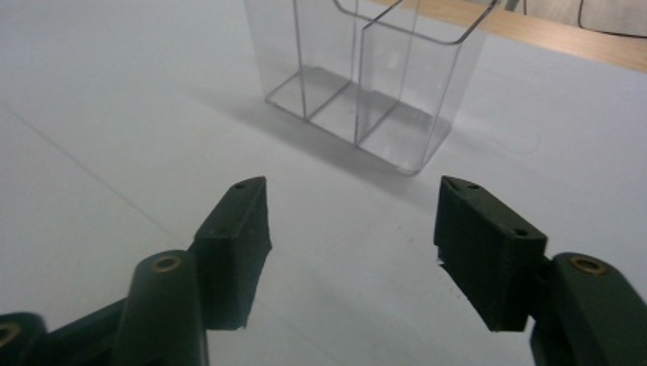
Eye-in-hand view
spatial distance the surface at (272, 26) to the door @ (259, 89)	not in view
the surface at (26, 119) observed depth	24 cm
can see the holder	yes
